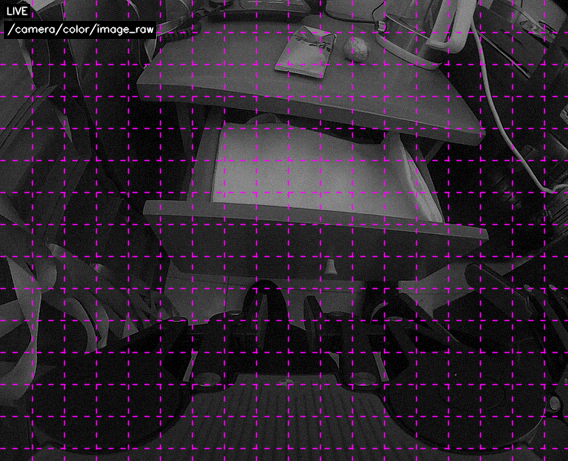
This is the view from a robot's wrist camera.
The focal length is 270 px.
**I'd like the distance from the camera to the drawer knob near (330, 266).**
29.0 centimeters, roughly.

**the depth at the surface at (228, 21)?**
The camera is 32.3 centimeters from the surface at (228, 21).

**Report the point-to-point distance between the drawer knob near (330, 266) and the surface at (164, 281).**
I'd say 46.2 centimeters.

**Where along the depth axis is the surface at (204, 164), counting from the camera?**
28.4 centimeters from the camera.

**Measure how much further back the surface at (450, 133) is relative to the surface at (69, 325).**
The surface at (450, 133) is 7.5 centimeters farther back.

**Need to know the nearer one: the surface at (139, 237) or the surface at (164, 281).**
Going with the surface at (139, 237).

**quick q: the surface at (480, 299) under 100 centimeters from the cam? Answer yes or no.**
Yes.

